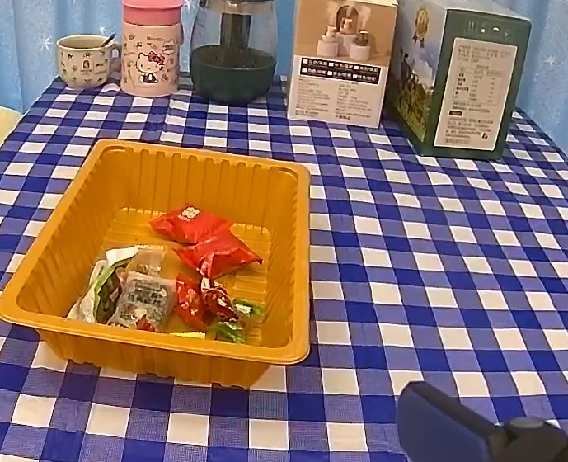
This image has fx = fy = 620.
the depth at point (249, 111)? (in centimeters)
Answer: 87.7 centimeters
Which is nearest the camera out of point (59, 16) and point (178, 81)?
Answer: point (178, 81)
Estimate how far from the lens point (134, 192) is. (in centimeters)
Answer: 61.8 centimeters
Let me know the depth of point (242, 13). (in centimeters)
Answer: 84.2 centimeters
